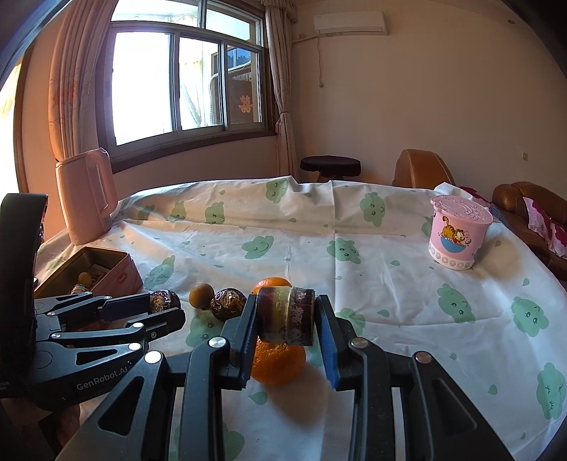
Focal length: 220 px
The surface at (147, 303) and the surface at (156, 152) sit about 134 cm from each other.
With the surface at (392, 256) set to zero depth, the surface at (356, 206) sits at 7 cm.
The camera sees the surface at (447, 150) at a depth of 165 cm.
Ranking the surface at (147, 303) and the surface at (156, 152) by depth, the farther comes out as the surface at (156, 152).
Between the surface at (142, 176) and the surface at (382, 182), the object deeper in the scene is the surface at (382, 182).
